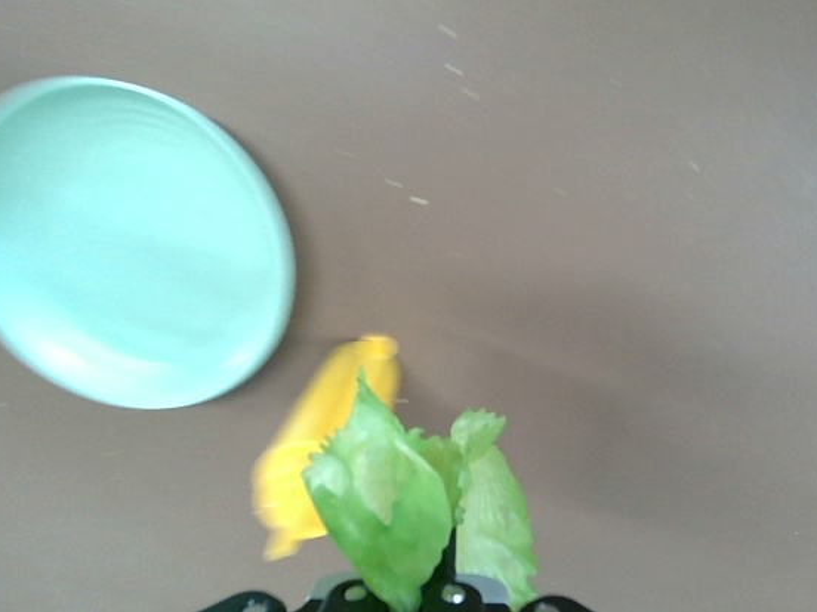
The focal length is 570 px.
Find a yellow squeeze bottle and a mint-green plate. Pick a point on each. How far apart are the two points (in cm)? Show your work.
Yellow squeeze bottle: pixel (283, 504), depth ≈ 24.6 cm
Mint-green plate: pixel (138, 253), depth ≈ 35.7 cm
Difference in the image plane ≈ 17.8 cm
Depth difference = 35.7 − 24.6 = 11.1 cm
Straight-line distance = √(difference in the image plane² + depth difference²) = √(17.8² + 11.1²) = 21.0 cm
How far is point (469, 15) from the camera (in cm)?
31.4
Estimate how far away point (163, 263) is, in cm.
35.9
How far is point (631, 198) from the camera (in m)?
0.347
